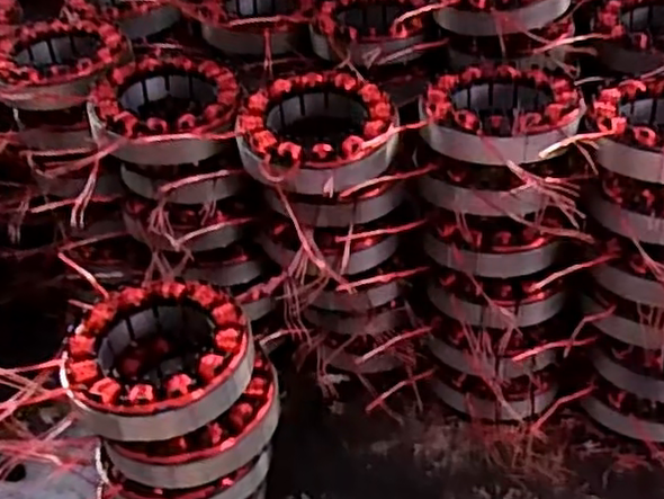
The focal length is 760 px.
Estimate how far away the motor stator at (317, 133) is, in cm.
42.1
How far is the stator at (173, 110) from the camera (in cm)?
44.1
